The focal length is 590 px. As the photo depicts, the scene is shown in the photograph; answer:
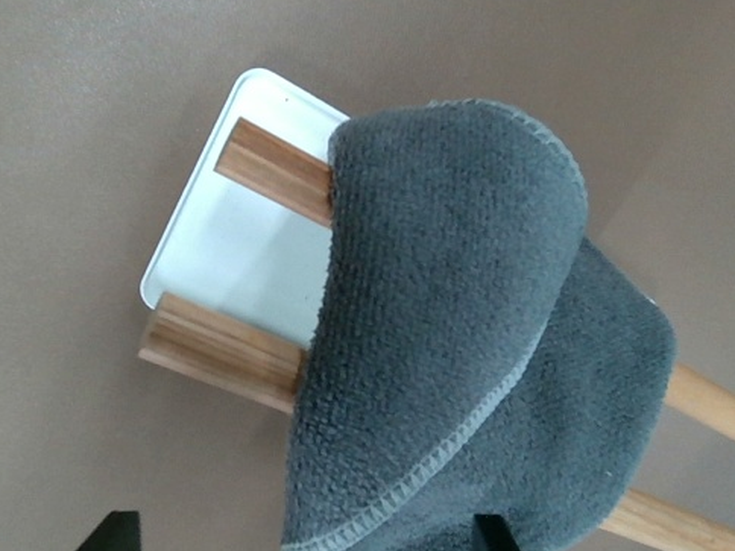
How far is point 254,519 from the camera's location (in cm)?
28.9

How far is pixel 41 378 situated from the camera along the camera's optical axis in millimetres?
242

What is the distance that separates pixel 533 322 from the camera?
5.59 inches

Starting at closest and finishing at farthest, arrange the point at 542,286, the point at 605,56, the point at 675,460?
1. the point at 542,286
2. the point at 605,56
3. the point at 675,460

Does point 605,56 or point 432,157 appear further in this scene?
point 605,56

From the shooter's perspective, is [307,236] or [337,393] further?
[307,236]

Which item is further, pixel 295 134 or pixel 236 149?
pixel 295 134

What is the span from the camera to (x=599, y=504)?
6.03 inches

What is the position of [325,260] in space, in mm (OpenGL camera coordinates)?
(-19, 6, -259)

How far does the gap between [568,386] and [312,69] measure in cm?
16.1

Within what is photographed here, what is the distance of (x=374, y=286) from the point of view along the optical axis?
12.9 centimetres

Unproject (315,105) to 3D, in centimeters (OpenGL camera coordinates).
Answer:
(-2.1, 6.8, -24.0)

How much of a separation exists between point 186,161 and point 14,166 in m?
0.06

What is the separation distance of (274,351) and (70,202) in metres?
0.15

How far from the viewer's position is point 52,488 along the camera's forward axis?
0.26m

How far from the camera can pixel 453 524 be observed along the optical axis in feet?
0.48

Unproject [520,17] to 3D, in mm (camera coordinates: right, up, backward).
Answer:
(65, 111, -260)

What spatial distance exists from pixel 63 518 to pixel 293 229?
172 millimetres

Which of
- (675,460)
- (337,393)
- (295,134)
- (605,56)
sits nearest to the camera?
(337,393)

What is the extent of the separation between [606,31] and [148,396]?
264mm

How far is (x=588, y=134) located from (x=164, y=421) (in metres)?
0.24

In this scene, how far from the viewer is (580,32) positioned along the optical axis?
27.0cm

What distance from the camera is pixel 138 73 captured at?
0.22 metres
